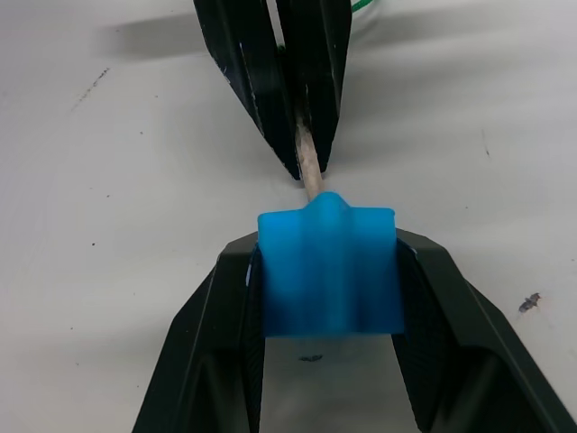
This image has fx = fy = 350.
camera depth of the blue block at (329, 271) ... 7.3cm.
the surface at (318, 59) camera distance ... 8.0cm.
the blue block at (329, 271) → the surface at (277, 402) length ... 3.9cm.
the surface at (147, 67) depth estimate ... 12.5cm.
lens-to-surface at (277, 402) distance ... 8.6cm.
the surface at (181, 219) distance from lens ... 10.4cm.
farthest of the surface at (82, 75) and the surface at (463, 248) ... The surface at (82, 75).
